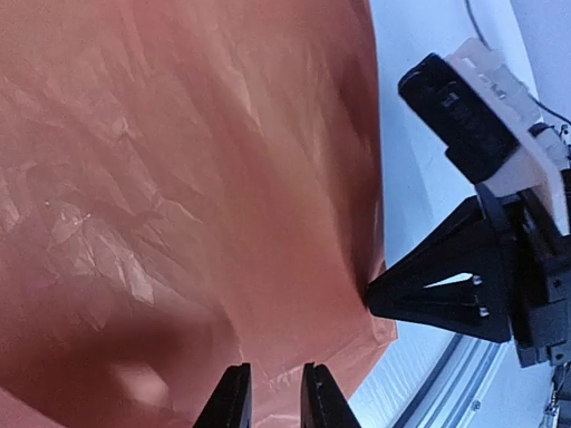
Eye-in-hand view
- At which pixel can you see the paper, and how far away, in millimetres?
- (x=157, y=148), 137 mm
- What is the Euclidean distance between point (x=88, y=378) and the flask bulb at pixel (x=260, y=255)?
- I don't see the flask bulb anywhere in the frame.
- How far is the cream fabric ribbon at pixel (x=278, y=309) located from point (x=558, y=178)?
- I'd need a view that shows the cream fabric ribbon, and this one doesn't.
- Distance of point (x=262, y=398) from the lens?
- roughly 77 mm
